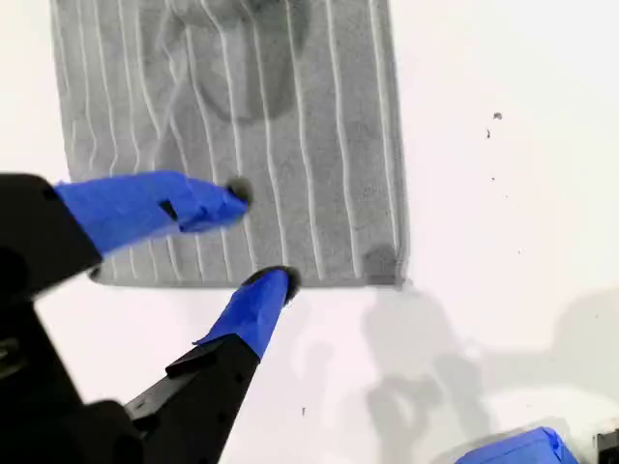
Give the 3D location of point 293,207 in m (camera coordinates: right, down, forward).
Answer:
(-0.012, -0.015, 0.268)

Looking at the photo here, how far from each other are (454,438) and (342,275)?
10.2 cm

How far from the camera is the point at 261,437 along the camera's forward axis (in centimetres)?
29.6

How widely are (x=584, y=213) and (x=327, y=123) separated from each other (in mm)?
138

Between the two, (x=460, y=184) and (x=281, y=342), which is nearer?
(x=460, y=184)

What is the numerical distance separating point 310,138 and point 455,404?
0.541 ft

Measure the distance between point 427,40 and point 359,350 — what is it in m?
0.17

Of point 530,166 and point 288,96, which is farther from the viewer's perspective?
point 288,96

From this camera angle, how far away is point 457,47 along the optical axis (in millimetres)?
211

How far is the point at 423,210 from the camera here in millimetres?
226

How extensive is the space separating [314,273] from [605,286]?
14.6cm

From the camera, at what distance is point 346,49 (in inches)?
9.60

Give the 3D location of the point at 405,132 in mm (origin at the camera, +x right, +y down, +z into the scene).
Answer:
(48, -51, 228)

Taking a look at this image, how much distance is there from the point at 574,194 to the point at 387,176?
0.09m

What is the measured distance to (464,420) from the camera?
8.77 inches

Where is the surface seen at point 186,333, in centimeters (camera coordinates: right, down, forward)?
(-9.3, 7.5, 32.0)

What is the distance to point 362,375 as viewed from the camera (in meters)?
0.25

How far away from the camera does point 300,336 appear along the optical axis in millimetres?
273

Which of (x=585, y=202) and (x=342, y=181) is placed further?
(x=342, y=181)

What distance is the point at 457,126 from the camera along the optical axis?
0.21 metres

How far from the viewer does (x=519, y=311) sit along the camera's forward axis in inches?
8.07
